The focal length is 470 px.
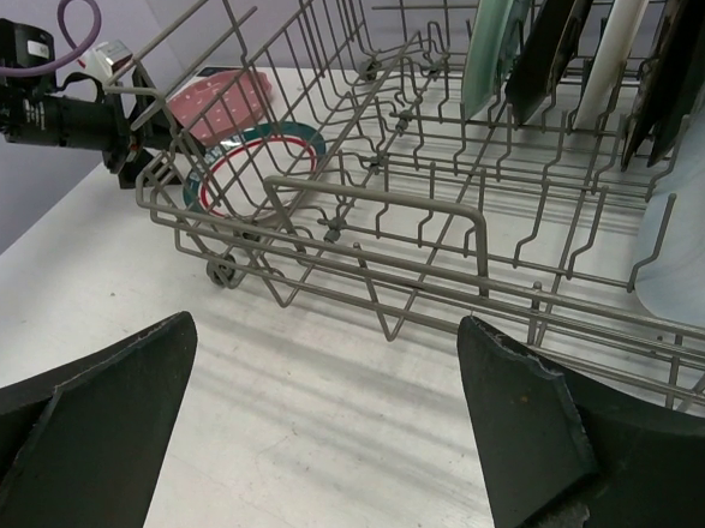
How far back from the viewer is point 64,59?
1.666ft

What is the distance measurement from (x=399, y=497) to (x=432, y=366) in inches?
4.27

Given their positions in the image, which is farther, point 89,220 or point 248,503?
point 89,220

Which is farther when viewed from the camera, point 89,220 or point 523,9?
point 89,220

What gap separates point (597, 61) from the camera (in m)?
0.382

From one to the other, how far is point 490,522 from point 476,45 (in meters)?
0.389

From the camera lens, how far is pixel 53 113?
49.8 centimetres

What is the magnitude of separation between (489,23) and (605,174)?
188 mm

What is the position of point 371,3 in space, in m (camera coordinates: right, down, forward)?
(0.026, -0.361, 0.653)

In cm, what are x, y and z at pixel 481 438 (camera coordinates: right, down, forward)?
(3.4, 4.7, 12.5)

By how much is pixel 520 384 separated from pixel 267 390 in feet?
1.166

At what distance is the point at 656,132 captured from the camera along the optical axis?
1.322 ft

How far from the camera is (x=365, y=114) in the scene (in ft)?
2.175

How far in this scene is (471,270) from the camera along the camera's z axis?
446 mm

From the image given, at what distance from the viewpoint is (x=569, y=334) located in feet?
1.258

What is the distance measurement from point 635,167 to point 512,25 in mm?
184

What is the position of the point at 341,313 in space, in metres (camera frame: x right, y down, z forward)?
(-0.011, 0.049, 0.458)

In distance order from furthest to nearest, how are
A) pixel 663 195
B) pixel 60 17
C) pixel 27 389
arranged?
pixel 60 17, pixel 663 195, pixel 27 389

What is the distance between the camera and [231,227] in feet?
1.124

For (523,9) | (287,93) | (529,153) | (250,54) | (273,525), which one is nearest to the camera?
(273,525)

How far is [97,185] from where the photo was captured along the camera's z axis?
72.2 centimetres

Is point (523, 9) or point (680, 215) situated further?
point (523, 9)

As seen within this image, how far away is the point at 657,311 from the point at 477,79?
260mm
